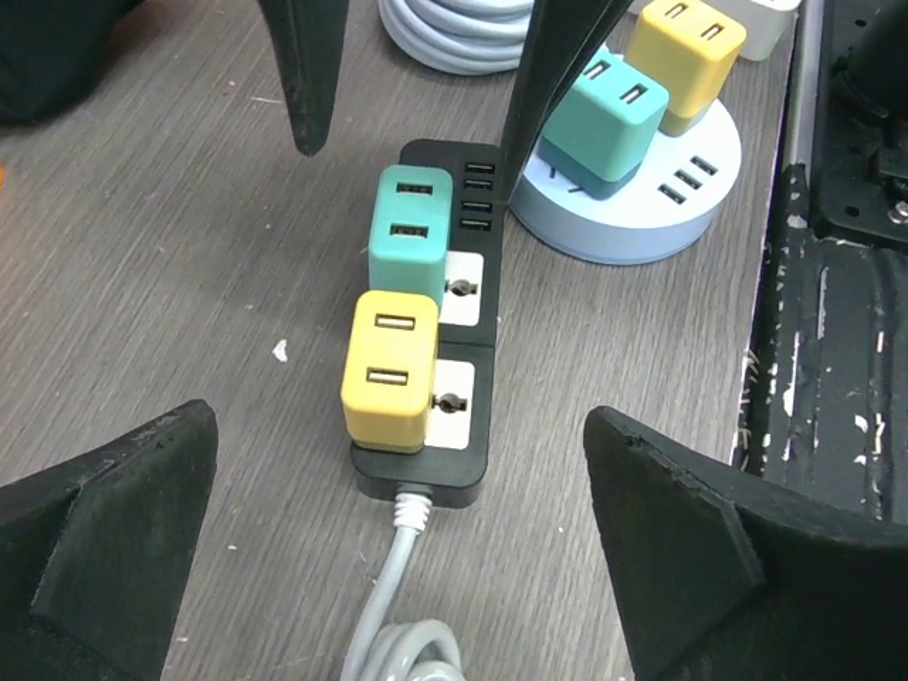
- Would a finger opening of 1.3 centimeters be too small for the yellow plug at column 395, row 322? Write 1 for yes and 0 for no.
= 1
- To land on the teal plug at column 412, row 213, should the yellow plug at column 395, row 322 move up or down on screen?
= up
